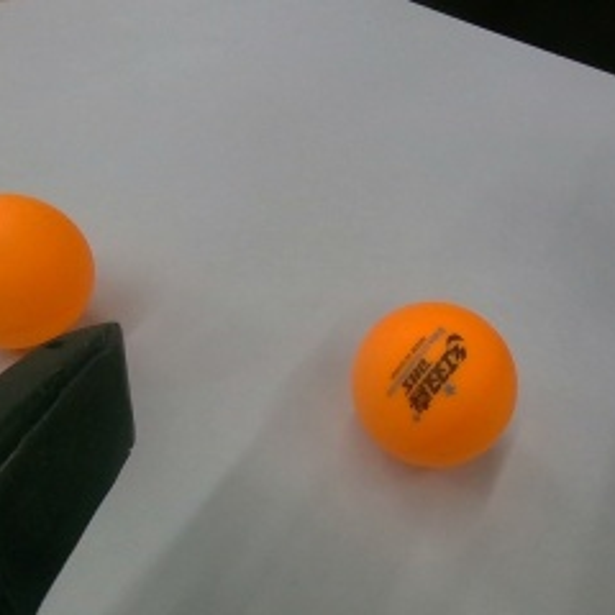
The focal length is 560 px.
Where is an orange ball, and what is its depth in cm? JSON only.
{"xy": [6, 265], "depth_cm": 12.8}
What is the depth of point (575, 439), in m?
0.16
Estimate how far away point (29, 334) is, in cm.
13.6
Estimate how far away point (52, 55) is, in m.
0.27
